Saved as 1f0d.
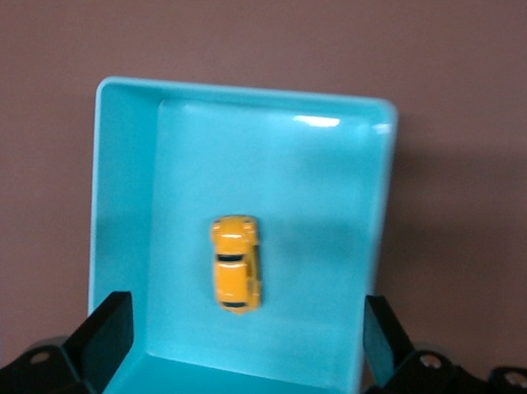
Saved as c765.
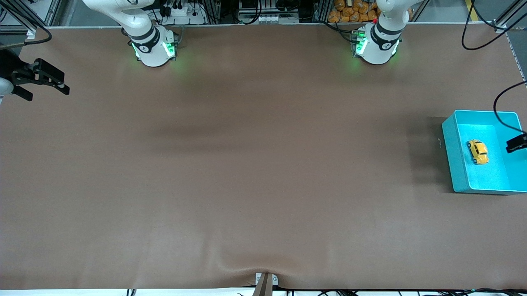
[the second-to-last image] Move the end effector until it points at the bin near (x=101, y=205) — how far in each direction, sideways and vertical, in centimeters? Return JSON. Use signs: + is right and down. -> {"right_cm": -14.8, "down_cm": -1.1}
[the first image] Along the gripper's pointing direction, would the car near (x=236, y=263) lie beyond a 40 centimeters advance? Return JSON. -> {"result": false}
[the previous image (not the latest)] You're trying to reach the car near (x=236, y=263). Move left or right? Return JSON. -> {"result": "left"}
